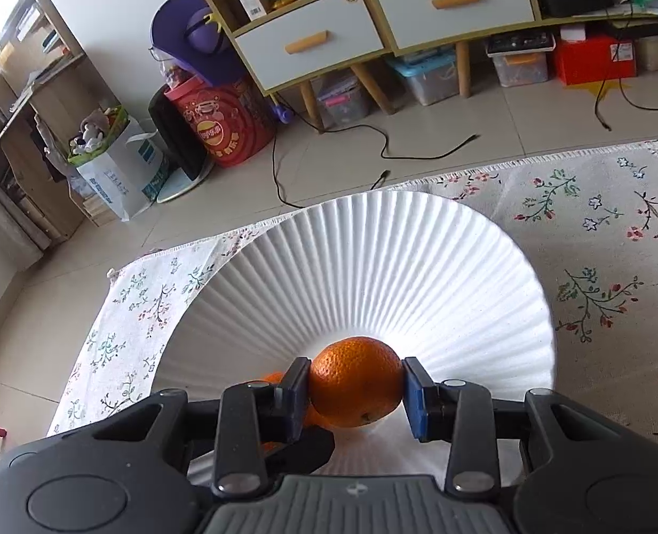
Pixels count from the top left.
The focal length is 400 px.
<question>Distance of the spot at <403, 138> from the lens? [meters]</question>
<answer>0.956</answer>
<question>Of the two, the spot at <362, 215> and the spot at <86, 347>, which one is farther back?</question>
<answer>spot at <86, 347></answer>
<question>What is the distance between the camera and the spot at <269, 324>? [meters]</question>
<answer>0.231</answer>
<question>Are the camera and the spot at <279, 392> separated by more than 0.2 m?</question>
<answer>no</answer>
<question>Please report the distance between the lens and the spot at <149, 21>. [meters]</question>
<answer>1.099</answer>
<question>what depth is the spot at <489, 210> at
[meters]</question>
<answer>0.233</answer>
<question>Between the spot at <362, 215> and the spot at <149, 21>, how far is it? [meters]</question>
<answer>1.378</answer>
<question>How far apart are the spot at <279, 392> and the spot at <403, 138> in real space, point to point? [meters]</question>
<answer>0.944</answer>
